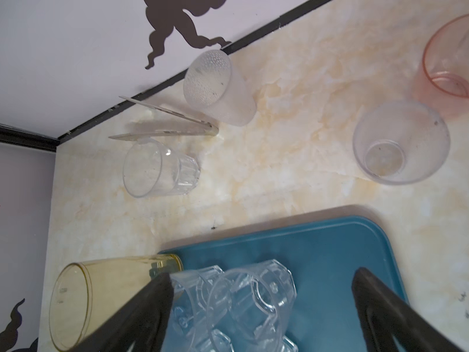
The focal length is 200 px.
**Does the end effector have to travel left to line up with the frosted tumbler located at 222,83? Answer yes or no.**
yes

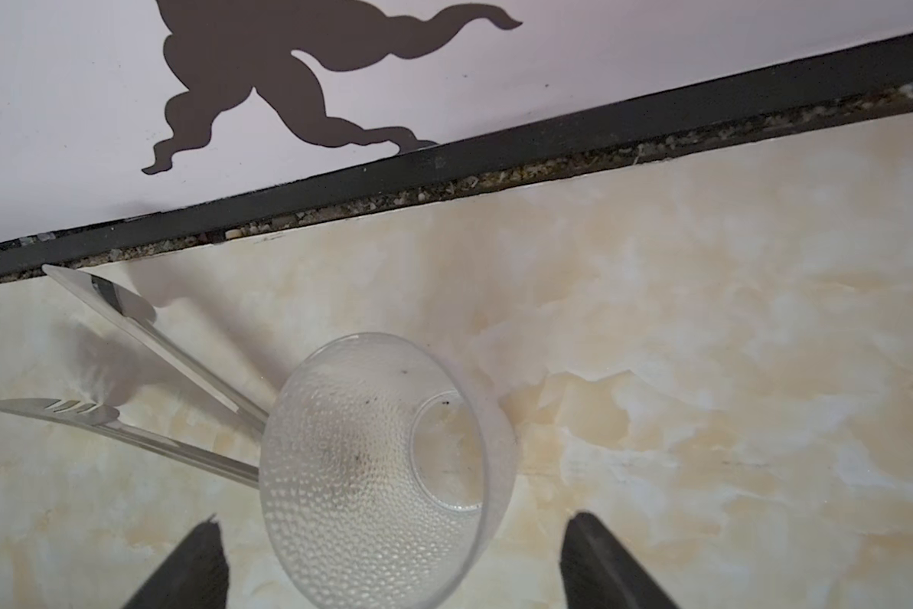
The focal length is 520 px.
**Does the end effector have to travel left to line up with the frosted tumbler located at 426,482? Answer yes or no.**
no

